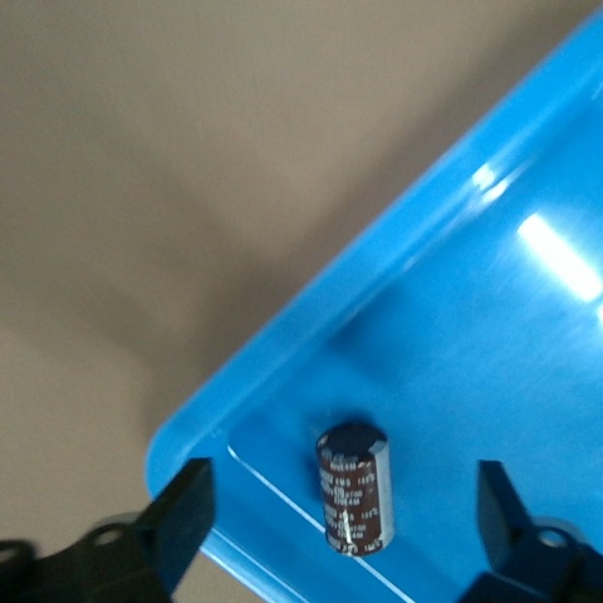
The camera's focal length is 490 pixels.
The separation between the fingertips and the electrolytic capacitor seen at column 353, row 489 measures 3.2cm.
